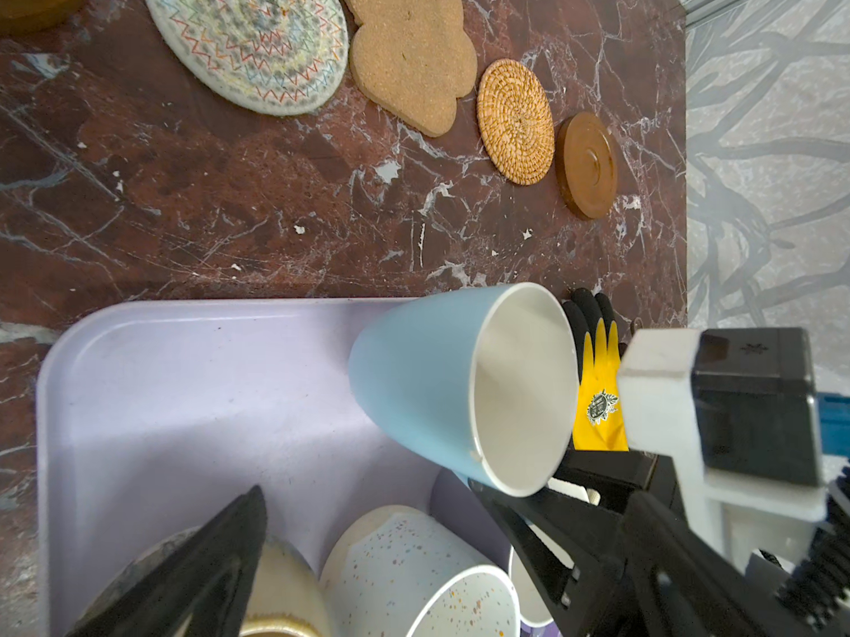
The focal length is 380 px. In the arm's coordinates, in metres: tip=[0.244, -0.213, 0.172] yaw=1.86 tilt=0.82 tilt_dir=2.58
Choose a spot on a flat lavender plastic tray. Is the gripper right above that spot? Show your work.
Flat lavender plastic tray: pixel (169, 401)
Where the gripper would land: (262, 403)
Offset right in the image ≈ -0.044 m
Offset up in the image ≈ 0.008 m
Image right, in the arm's axes = (cos(yaw), sin(yaw)) = (cos(1.86), sin(1.86)) = (-0.285, 0.958)
Image up, in the arm's axes = (-sin(yaw), cos(yaw)) = (-0.958, -0.285)
Move = offset right × image right + offset up × image up = -0.044 × (-0.285, 0.958) + 0.008 × (-0.958, -0.285) = (0.005, -0.044) m
Goal = tip + move = (0.244, -0.213) + (0.005, -0.044) = (0.249, -0.257) m
Distance to move = √(0.005² + (-0.044)²) = 0.044 m
Lined up (within 0.02 m)? 0.044 ≥ 0.02, so no
